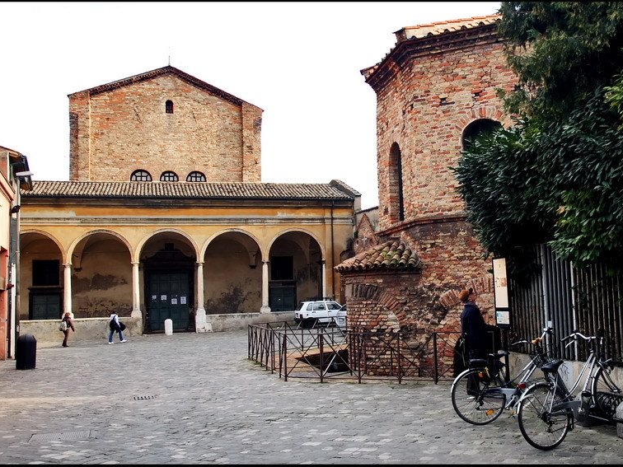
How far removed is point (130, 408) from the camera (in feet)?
32.6

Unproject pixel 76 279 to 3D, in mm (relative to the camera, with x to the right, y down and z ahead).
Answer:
(-10884, 2136, 29886)

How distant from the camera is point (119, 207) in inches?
1101

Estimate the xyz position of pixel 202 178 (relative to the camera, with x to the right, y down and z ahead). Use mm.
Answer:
(-5834, -2950, 34492)

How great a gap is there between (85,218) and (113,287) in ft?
13.5

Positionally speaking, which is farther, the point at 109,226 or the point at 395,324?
the point at 109,226

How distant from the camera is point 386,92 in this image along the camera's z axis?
14861 millimetres

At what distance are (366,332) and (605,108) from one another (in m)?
6.34

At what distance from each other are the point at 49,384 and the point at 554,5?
455 inches

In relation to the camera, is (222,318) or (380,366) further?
(222,318)

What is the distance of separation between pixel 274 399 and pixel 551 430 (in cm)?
480

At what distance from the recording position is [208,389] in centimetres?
1179

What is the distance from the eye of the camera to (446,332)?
11.4 metres

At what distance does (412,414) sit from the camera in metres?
8.60

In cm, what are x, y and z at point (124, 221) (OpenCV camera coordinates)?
(-814, -54, 2805)

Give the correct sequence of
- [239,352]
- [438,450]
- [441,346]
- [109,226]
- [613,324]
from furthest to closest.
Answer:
[109,226], [239,352], [441,346], [613,324], [438,450]

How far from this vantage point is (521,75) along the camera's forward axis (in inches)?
343

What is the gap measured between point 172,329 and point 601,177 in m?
25.2

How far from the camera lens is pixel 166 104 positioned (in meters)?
34.2

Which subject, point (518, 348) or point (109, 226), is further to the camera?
point (109, 226)

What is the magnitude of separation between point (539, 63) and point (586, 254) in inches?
103

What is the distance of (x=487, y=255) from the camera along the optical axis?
10.9 meters

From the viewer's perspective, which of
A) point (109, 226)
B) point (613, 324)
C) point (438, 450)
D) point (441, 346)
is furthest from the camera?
point (109, 226)
